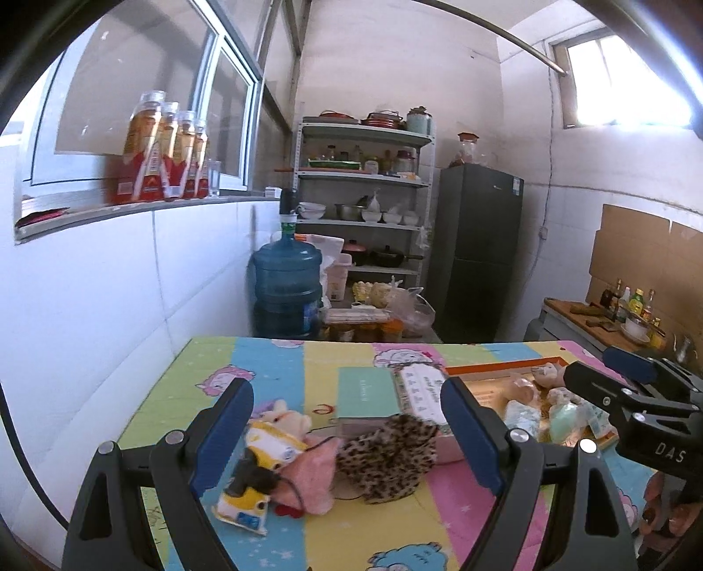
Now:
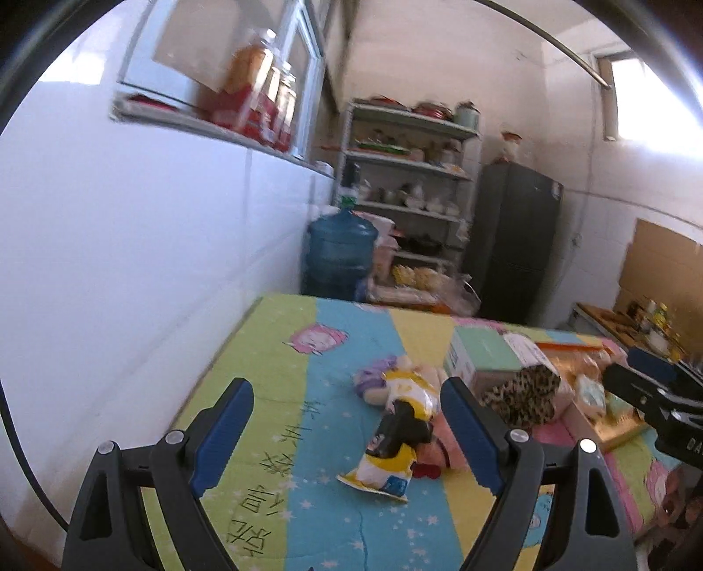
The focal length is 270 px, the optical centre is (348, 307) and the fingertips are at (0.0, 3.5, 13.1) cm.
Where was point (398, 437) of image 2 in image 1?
[243, 480]
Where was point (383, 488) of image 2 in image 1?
[238, 521]
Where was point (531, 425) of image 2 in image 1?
[410, 474]
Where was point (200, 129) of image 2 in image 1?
[92, 217]
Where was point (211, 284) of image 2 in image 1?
[131, 340]
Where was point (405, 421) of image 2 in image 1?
[249, 468]
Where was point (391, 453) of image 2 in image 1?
[238, 493]
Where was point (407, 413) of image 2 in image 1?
[252, 461]
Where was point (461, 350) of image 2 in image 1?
[337, 394]
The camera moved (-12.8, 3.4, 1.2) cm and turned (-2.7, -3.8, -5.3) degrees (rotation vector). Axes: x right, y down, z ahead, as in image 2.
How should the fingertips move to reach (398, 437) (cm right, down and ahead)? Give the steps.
Same point in image 1: (243, 480)
Lens distortion: too large to triangulate
Estimated depth ≈ 18.2 cm
Right of the camera ≈ 3.7 cm
Down from the camera ≈ 9.7 cm
Offset = (right, down, depth) - fingertips = (3.7, 9.7, 18.2) - (0.0, 3.5, 13.1) = (3.7, 6.2, 5.1) cm
If I closed now, would that point be between the fingertips? no
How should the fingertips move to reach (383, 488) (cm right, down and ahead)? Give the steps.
Same point in image 1: (238, 521)
Lens distortion: too large to triangulate
Estimated depth ≈ 16.7 cm
Right of the camera ≈ 2.6 cm
Down from the camera ≈ 13.5 cm
Offset = (right, down, depth) - fingertips = (2.6, 13.5, 16.7) - (0.0, 3.5, 13.1) = (2.6, 10.0, 3.6) cm
If I closed now, would that point be between the fingertips? no
